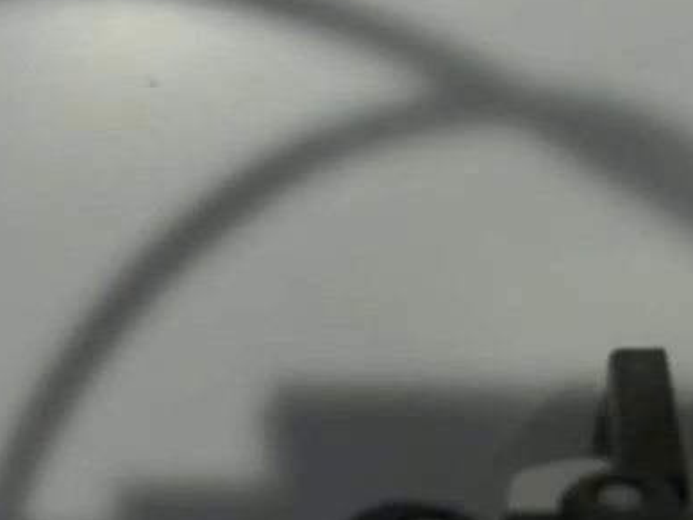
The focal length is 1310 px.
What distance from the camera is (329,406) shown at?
176 millimetres

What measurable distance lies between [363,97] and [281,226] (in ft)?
0.066

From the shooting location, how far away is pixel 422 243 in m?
0.175

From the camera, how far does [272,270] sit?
0.579ft

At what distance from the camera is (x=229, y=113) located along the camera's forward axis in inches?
6.94

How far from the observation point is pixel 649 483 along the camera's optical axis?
0.125 metres

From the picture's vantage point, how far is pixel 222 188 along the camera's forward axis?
17.7cm

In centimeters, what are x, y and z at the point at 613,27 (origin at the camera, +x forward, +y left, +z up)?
(17.2, -3.6, 3.1)

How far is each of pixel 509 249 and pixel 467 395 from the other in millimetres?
21

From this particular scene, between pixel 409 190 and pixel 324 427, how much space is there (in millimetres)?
34

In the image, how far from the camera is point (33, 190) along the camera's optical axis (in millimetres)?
178

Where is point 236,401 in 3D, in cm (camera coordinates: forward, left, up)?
(17.7, 1.4, -1.9)

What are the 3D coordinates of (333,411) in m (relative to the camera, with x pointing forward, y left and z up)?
(0.176, 0.001, -0.020)

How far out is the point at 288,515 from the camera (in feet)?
0.582

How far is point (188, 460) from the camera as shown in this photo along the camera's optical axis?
0.584ft

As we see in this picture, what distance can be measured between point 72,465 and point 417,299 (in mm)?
50

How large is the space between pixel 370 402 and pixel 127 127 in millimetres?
48
